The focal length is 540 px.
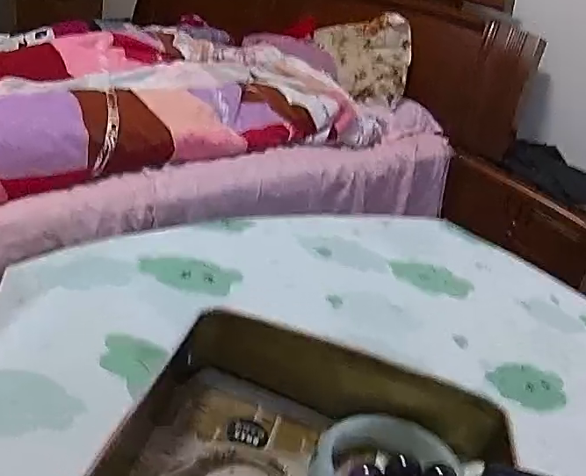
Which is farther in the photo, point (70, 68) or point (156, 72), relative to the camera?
point (156, 72)

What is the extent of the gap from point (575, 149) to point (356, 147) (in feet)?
3.041

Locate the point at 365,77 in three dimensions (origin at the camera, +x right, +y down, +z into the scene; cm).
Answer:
(25.4, -53.4, 173.2)

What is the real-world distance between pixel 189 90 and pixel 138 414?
1074mm

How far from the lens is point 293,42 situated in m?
1.747

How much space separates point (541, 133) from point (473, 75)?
34.2 centimetres

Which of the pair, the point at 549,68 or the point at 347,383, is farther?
the point at 549,68

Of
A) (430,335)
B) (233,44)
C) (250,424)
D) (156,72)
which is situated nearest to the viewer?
(250,424)

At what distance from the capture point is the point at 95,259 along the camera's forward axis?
1.083ft

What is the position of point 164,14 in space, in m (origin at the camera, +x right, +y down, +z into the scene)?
(-0.569, -1.178, 2.574)

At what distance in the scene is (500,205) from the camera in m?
1.604

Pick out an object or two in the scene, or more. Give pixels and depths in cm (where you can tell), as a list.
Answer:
- patchwork quilt [20, 138]: 76.2 cm
- pale jade bangle [359, 439]
- metal tin [336, 349]: 23.5 cm

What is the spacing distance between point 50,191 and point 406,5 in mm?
1565

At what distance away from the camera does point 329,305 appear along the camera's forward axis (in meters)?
0.348

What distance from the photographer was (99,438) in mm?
200

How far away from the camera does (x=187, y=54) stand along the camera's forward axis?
156.9 cm

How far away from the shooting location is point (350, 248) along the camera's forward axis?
1.391ft

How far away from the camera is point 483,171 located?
163.0 cm
